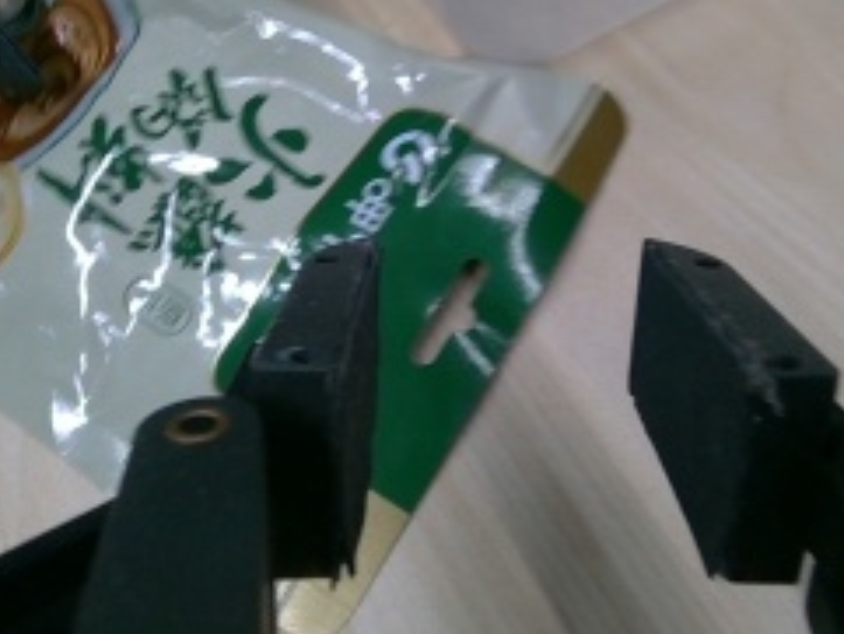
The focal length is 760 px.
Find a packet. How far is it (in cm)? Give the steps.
Pixel: (75, 232)
Edges: (42, 437), (355, 28)
Apparent size = √((355 - 42)² + (437 - 28)²) = 515 px
Real size ≈ 11.3 cm
Distance from the camera = focal length × real size / apparent size = 760 × 11.3 / 515 = 16.7 cm
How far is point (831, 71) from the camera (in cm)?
17.7
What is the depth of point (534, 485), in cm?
13.9
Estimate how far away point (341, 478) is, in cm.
7.2
